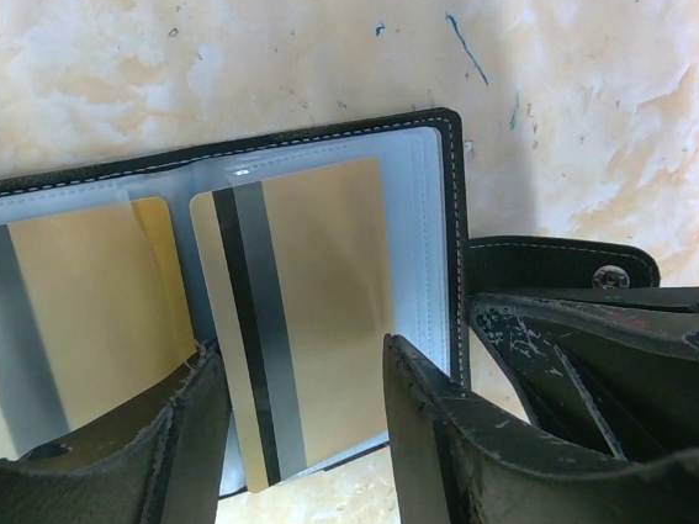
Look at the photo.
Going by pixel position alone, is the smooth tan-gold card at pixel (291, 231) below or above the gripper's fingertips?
above
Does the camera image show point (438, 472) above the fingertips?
no
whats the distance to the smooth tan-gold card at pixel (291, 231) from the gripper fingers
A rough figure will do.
3 centimeters
